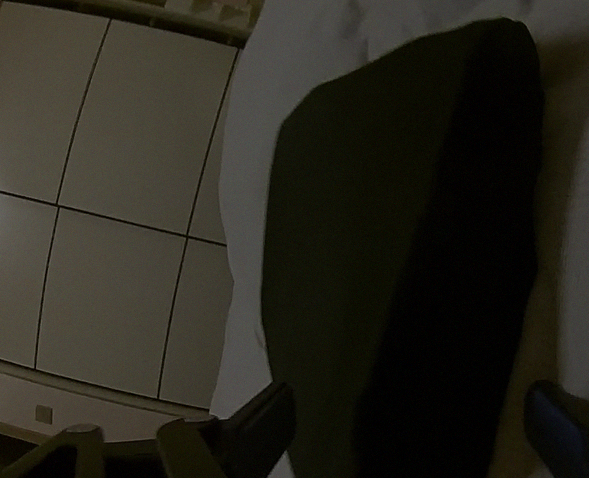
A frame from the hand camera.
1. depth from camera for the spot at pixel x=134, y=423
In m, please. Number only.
2.32
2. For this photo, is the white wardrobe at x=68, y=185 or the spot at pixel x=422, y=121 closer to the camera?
spot at pixel x=422, y=121
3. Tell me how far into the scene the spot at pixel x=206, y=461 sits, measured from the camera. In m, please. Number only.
0.08
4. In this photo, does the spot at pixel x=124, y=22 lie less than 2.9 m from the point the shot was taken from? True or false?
True
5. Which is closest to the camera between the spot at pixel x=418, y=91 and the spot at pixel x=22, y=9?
spot at pixel x=418, y=91
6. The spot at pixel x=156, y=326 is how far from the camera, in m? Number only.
2.32
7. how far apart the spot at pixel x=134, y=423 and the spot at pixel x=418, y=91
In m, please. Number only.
2.45
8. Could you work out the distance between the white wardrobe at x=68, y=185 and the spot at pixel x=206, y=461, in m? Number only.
2.38
